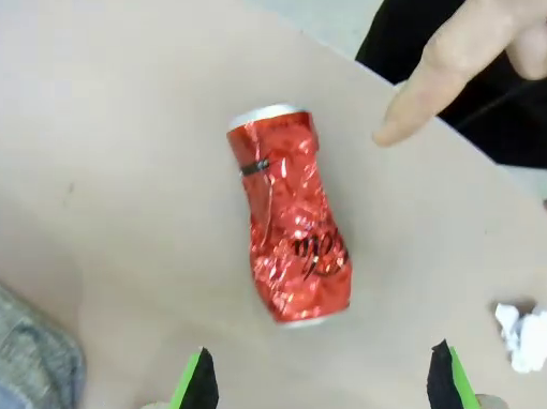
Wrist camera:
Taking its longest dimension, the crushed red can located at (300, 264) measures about 12.3 centimeters.
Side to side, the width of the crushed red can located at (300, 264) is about 4.7 centimeters.
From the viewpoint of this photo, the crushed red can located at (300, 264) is 21.9 centimeters away.
